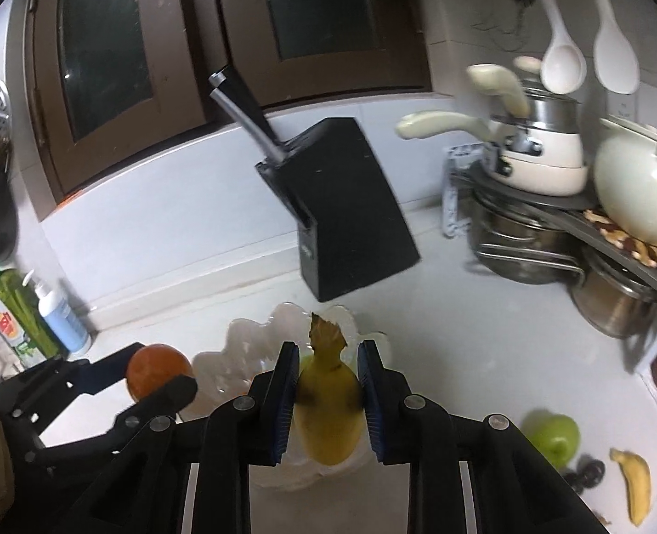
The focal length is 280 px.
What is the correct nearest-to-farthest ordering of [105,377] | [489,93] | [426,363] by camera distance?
1. [105,377]
2. [489,93]
3. [426,363]

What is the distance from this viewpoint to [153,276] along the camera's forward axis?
1.366 feet

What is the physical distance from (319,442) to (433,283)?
1.068 ft

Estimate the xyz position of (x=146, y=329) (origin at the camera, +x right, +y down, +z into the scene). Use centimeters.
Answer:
(-30.8, 10.5, 40.1)

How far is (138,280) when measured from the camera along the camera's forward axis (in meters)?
0.411

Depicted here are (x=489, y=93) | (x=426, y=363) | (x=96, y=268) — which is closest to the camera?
(x=489, y=93)

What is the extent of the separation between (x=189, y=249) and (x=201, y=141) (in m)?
0.170

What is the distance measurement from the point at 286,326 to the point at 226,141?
0.264 metres

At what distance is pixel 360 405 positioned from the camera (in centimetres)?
9.9

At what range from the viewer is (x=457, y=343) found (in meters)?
0.290

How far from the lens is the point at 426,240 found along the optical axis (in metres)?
0.482

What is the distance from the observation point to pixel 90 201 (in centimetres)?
32.0

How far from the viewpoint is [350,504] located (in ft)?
0.557

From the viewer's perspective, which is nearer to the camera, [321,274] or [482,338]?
[482,338]

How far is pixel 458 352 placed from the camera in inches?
11.05

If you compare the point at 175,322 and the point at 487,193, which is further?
the point at 175,322

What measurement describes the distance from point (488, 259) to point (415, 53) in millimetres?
391

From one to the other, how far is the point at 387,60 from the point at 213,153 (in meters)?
0.339

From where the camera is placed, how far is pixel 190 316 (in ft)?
1.352

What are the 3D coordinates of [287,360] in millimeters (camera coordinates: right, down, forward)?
(-15, 35, 101)

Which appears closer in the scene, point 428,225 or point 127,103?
point 127,103

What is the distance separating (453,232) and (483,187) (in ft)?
0.422

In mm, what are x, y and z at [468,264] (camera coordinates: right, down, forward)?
(218, -5, 405)
